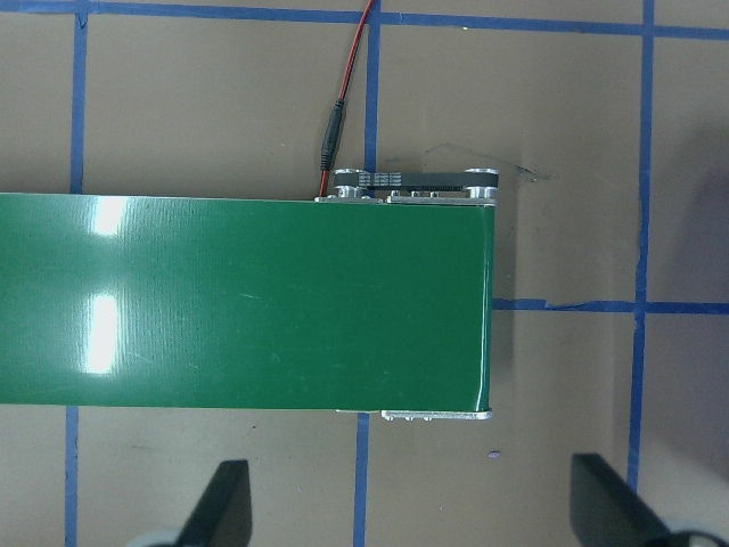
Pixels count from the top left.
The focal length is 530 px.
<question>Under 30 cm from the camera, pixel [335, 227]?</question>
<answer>No</answer>
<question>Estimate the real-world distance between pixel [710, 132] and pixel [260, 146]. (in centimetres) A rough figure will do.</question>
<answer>39 cm</answer>
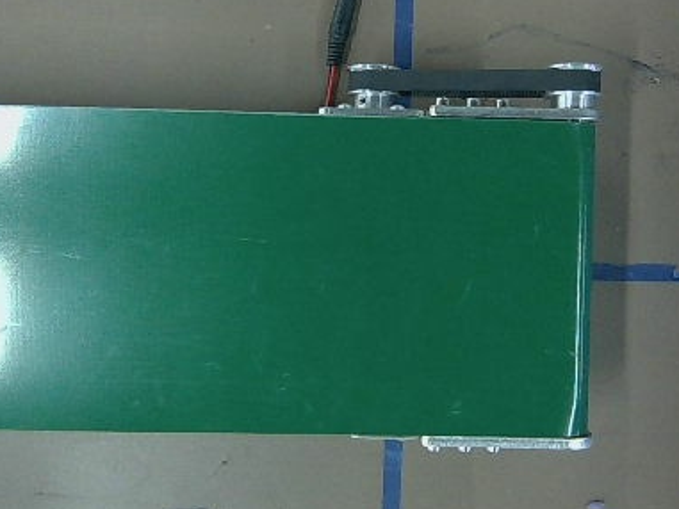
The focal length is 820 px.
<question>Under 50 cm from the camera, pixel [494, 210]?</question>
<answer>Yes</answer>
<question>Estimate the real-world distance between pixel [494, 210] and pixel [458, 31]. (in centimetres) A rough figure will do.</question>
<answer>12 cm</answer>
